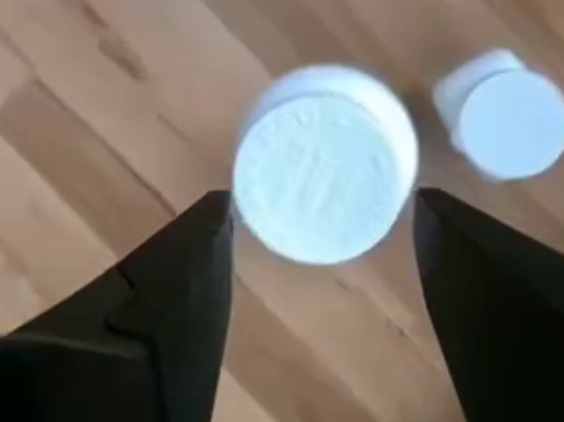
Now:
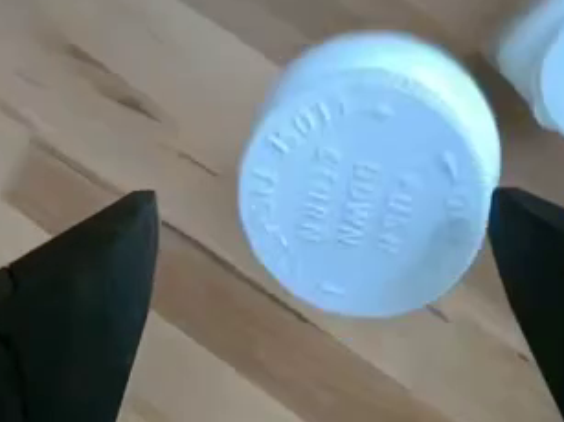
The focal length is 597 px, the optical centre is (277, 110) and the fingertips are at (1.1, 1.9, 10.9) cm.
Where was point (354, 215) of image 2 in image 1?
[312, 189]
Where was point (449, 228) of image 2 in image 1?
[374, 206]
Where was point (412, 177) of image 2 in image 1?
[354, 169]
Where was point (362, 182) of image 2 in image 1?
[320, 168]
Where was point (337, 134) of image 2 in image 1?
[307, 133]
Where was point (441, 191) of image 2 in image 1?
[373, 181]
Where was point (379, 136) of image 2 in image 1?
[337, 139]
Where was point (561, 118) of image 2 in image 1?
[469, 145]
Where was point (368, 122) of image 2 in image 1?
[331, 128]
